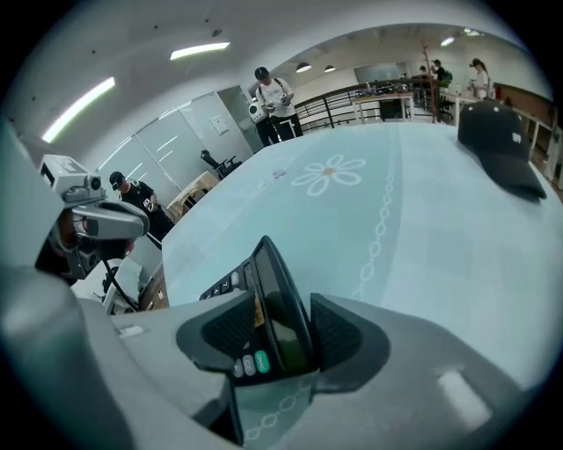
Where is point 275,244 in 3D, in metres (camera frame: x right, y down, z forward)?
(-0.011, 0.026, 0.182)

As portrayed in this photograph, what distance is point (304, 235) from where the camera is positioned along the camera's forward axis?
171 millimetres

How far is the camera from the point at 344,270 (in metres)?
0.120

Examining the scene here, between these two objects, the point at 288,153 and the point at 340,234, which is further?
the point at 288,153

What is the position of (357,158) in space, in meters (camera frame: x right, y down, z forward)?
(0.157, -0.145, 0.244)

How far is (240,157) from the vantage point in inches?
128.75

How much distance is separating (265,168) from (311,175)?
0.237m

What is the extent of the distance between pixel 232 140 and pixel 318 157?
3669 millimetres

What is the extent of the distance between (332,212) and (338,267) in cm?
8.1

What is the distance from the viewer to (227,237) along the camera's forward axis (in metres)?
0.249

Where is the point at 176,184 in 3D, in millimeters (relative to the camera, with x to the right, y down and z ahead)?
(-2300, -906, 2315)

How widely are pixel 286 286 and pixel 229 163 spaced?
3600 millimetres

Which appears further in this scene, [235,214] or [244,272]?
[235,214]

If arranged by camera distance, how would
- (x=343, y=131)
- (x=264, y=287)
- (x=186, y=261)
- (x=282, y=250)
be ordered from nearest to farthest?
(x=264, y=287), (x=282, y=250), (x=186, y=261), (x=343, y=131)

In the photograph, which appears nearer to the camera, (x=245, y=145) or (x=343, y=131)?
(x=343, y=131)

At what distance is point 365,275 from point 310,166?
0.275m

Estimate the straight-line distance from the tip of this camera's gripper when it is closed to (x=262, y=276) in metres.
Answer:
0.017

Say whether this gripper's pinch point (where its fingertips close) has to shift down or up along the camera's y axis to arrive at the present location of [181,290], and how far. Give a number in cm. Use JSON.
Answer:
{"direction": "down", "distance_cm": 7.0}

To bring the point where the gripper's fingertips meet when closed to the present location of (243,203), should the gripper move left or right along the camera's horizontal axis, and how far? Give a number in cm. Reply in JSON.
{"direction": "left", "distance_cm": 9.5}

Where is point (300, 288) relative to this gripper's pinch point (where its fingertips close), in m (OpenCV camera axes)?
(0.024, 0.010, 0.020)

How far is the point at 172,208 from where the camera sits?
192.4cm

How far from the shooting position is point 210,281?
0.612ft

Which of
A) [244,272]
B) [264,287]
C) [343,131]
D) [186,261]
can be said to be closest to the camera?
[264,287]

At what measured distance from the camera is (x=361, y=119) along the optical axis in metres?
2.205

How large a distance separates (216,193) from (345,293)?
1.851 ft

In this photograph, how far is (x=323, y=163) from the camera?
0.940 feet

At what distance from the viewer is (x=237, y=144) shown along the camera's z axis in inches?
122.36
